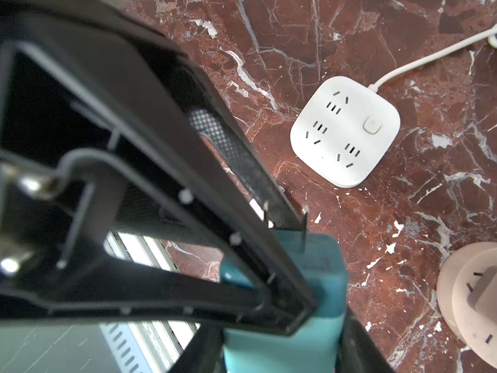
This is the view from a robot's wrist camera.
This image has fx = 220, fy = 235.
the white power strip seen at (347, 124) distance from fingertips	19.4 cm.
